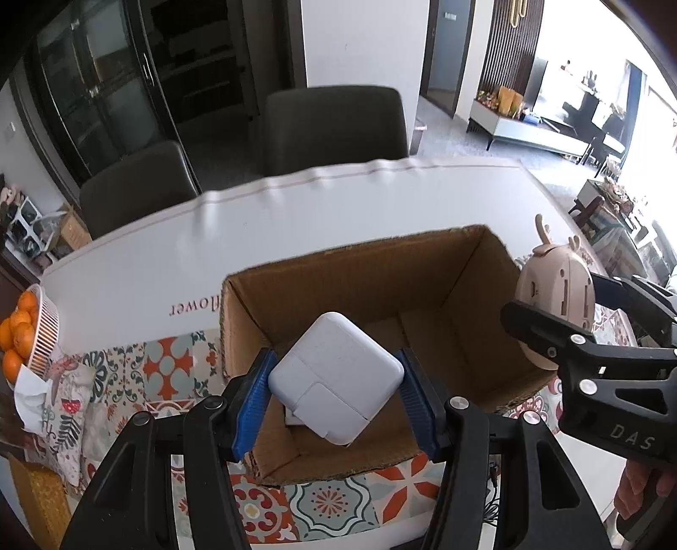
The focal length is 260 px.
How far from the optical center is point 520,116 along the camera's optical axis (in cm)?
158.9

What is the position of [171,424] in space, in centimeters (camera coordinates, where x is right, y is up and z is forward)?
(-5.5, -4.6, 6.6)

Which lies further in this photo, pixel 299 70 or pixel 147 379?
pixel 299 70

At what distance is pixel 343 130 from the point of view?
1.888 ft

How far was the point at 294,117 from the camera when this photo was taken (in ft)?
1.76

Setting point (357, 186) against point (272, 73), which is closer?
point (357, 186)

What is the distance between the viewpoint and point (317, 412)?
0.09 meters

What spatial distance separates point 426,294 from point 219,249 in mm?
320

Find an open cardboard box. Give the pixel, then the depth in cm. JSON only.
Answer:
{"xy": [347, 275], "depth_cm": 21.4}

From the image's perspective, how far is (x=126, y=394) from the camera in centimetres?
26.9

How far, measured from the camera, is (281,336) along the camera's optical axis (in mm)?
285

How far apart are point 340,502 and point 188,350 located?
0.27m

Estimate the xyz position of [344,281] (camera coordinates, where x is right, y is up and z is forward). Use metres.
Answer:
(0.008, 0.006, 0.221)

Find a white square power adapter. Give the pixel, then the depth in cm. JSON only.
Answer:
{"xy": [334, 381], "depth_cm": 9.5}

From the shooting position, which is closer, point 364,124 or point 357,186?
point 357,186

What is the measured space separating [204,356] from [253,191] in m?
0.32

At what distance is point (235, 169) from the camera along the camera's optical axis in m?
1.69

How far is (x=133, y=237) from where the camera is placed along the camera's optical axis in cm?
42.4
